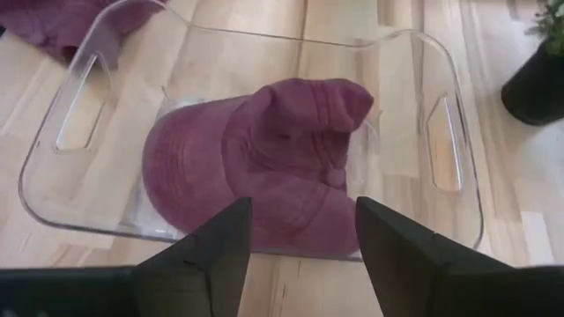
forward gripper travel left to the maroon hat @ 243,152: 0.102 metres
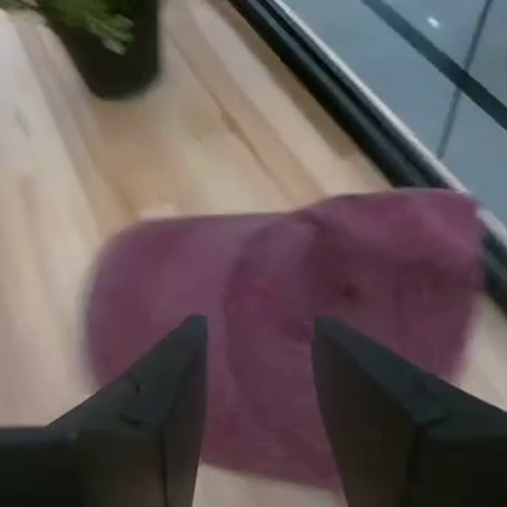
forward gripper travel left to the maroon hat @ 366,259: 0.116 metres
